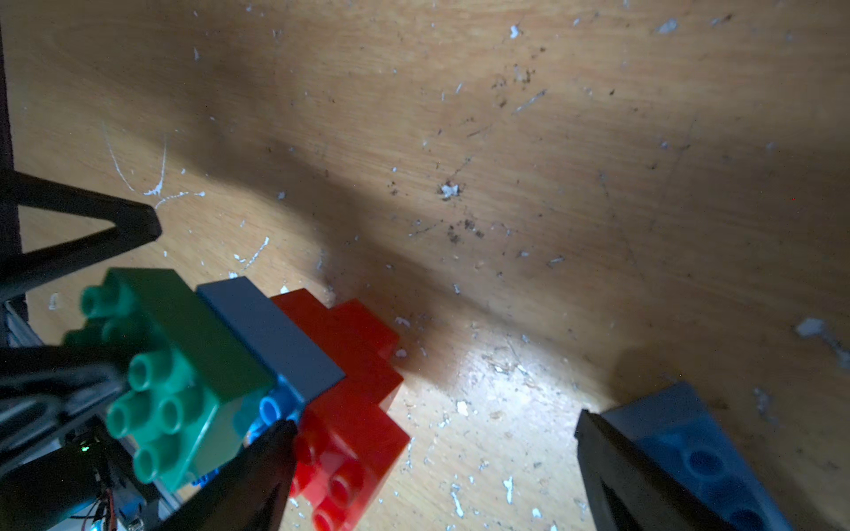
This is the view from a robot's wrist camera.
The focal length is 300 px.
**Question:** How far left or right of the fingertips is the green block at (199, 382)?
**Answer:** left: 6.5 centimetres

